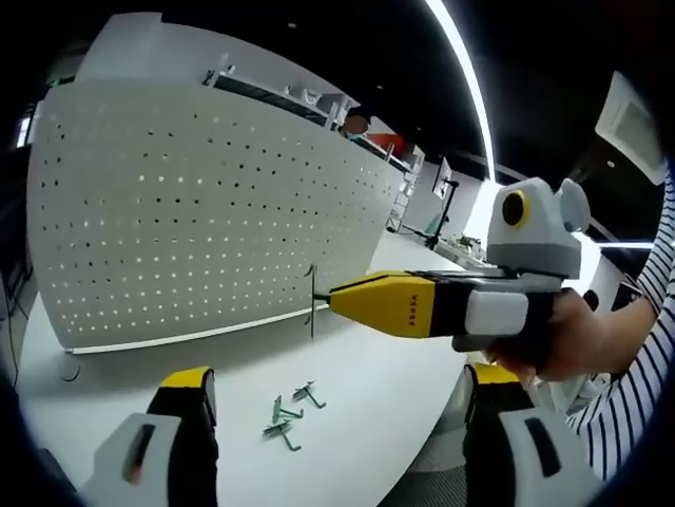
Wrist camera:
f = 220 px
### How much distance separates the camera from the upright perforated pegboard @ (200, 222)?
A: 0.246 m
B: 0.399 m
A

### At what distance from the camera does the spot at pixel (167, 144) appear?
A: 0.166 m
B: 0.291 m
A

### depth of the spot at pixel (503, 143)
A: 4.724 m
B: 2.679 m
B

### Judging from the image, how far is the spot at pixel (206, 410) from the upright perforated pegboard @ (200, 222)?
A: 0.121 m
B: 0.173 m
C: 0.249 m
C

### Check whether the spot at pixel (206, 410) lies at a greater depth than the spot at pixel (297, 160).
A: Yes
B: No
B

